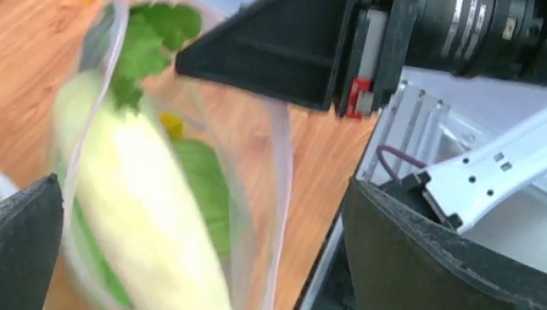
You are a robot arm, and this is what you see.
- Note to self: check how much farther the point at (492, 115) is from the camera than the point at (0, 269). (Unit: mm) Just the number.
= 717
- Let me know the depth of the point at (14, 225). (Unit: mm) Just the number.
= 102
- Depth reading at the point at (285, 3) (mm)? Just the number.
= 240
- How far off is the point at (375, 253) from whoever took this picture (mm)? Just the number.
= 124
